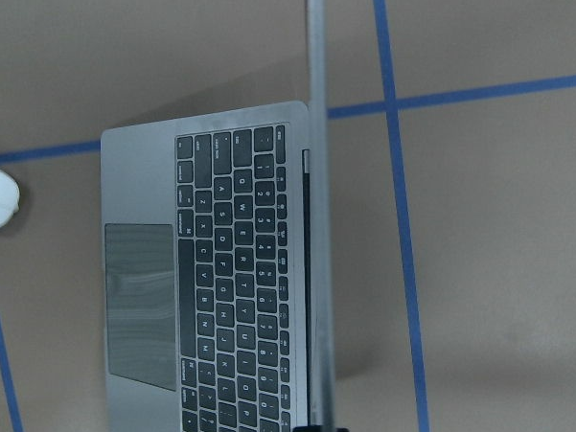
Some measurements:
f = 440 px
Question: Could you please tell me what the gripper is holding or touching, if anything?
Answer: No gripper fingers can be clearly seen, and nothing appears to be held.

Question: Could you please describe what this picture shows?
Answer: A silver laptop with black keys is seen from above on a greyish-brown surface marked with blue lines, with part of a white rounded object at the left edge.

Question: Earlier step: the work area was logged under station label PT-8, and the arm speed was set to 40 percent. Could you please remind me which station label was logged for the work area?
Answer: PT-8

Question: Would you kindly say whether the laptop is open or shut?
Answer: It is open.

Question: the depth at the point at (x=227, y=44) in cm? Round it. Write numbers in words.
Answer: Thirty-nine centimetres.

